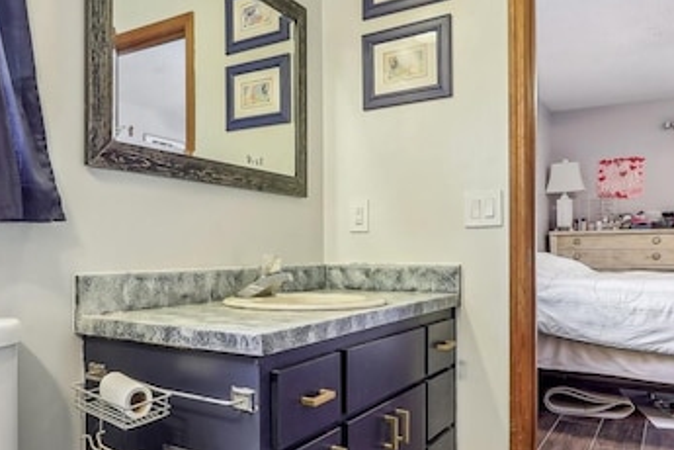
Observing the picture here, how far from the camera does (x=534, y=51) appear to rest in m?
2.04

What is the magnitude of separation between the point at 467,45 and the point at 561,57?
9.73ft

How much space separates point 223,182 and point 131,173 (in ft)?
1.18

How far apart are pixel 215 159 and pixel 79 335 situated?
0.70 m

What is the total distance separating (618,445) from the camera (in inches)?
112

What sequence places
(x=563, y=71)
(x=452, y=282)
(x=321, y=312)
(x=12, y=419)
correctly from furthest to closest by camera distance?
1. (x=563, y=71)
2. (x=452, y=282)
3. (x=321, y=312)
4. (x=12, y=419)

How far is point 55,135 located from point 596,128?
19.7 feet

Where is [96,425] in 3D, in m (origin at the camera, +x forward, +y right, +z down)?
(1.24, -0.55, 0.46)

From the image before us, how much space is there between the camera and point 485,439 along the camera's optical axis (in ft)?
6.49

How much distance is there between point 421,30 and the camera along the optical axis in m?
2.15

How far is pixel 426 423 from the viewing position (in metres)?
1.76

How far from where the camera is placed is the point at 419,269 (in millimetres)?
2099

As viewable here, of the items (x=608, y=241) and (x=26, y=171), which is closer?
(x=26, y=171)

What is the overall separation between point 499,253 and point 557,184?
14.8ft

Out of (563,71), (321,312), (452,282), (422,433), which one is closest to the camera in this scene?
(321,312)

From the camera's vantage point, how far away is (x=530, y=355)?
6.41ft

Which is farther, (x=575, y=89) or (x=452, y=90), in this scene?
(x=575, y=89)

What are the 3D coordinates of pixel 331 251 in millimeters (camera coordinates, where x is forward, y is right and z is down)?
(2307, -33, 110)

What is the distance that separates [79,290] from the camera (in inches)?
50.5

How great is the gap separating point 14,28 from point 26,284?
0.53 meters

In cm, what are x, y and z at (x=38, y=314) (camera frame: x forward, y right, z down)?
(120, -66, 20)

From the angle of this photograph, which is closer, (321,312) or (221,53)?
(321,312)

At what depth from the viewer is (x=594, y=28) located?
163 inches
